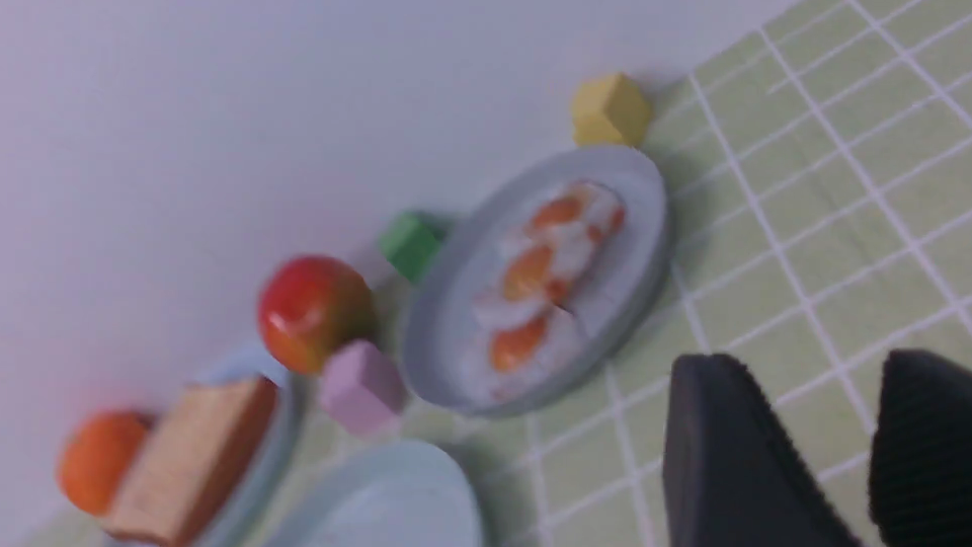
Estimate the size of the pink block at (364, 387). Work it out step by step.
Physical size ≈ 5.1 cm
Edge pixels: (336, 421), (389, 359)
Size in pixels = sqrt((389 - 336)^2 + (421 - 359)^2) = 82 px
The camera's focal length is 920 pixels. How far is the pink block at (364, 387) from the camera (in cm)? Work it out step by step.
Depth = focal length * physical size / size in pixels = 920 * 5.1 / 82 = 57.2 cm
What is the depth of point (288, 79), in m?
0.591
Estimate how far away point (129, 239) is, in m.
0.664
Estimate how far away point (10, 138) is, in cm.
62.1
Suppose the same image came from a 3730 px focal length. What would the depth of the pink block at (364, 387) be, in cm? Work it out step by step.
Depth = focal length * physical size / size in pixels = 3730 * 5.1 / 82 = 232.0 cm
